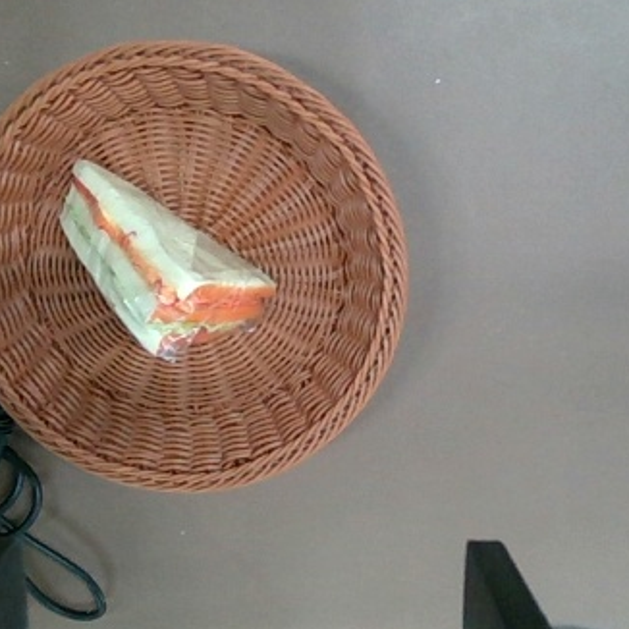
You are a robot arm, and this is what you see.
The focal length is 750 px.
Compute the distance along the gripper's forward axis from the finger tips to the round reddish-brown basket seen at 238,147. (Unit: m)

about 0.350m

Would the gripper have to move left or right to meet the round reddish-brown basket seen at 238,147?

left

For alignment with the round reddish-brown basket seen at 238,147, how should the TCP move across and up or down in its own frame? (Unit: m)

0.030m to the left, 0.104m up

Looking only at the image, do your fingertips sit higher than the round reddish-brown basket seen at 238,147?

no

